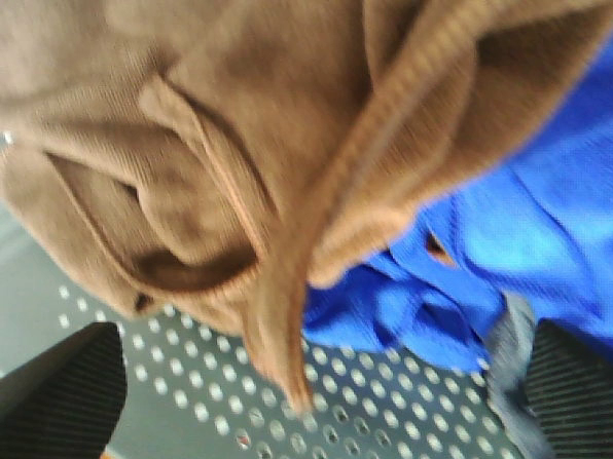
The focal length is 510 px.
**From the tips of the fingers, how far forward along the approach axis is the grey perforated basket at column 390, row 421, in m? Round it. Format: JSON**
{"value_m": 0.08}

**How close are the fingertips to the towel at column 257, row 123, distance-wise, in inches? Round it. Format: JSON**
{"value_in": 4}

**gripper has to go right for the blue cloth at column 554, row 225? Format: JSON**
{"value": true}

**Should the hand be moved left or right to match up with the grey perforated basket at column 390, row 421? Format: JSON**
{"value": "right"}

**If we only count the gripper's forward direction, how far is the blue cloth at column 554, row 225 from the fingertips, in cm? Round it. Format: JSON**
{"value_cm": 6}

